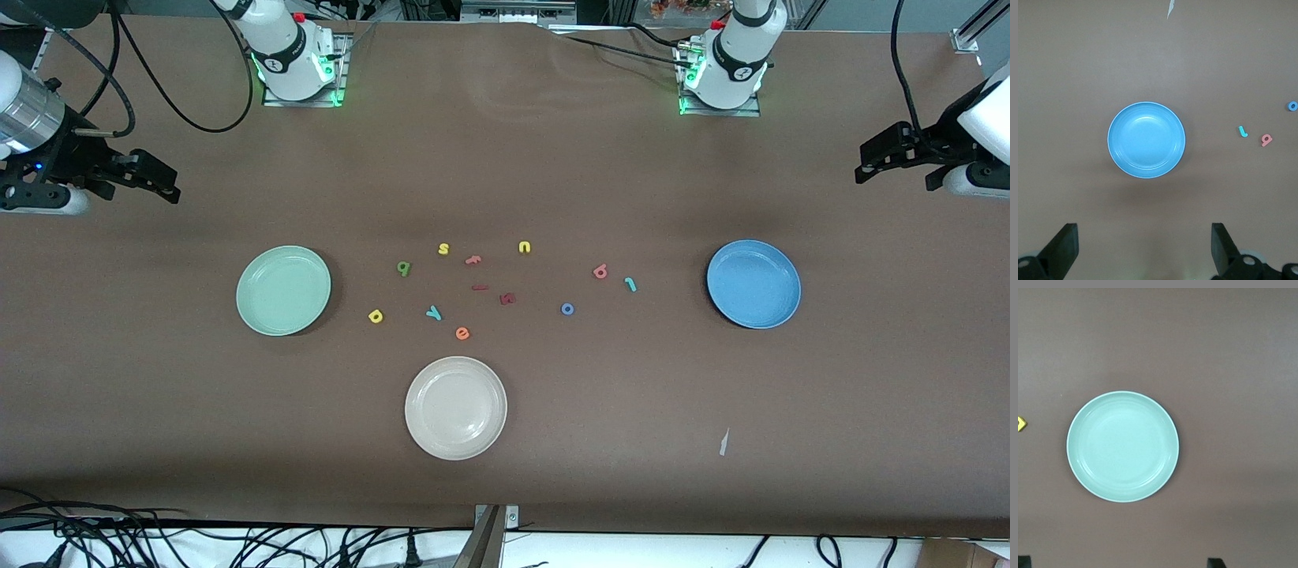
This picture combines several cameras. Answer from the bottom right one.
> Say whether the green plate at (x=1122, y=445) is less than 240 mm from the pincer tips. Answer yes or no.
no
